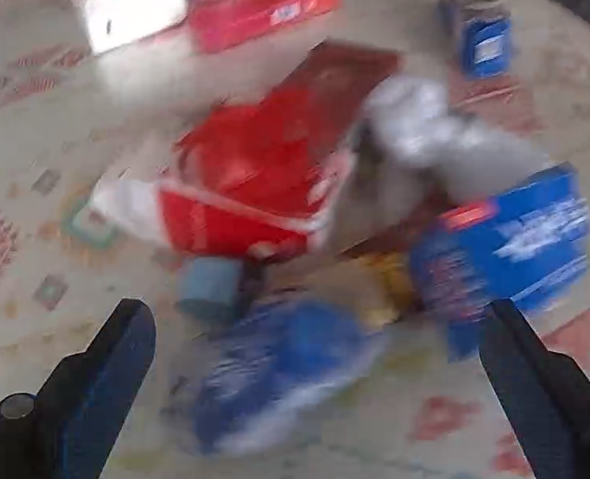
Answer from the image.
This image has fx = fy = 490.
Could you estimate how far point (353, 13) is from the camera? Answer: 40.9 cm
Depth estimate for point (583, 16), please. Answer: 40.4 cm
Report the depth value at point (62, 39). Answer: 42.1 cm
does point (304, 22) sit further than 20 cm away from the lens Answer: Yes
